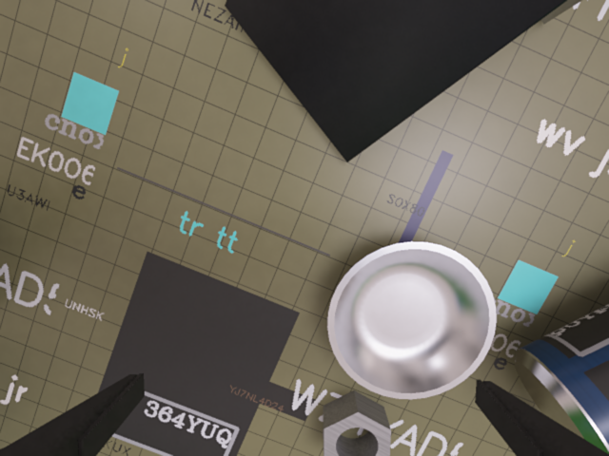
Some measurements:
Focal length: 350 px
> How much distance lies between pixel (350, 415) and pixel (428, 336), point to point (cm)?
approx. 5 cm
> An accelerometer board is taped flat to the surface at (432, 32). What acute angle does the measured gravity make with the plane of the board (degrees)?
approx. 43°
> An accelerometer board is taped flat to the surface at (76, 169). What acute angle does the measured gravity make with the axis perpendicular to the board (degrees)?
approx. 0°
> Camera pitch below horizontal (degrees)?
approx. 80°
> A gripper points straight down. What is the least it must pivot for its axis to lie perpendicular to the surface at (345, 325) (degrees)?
approx. 47°
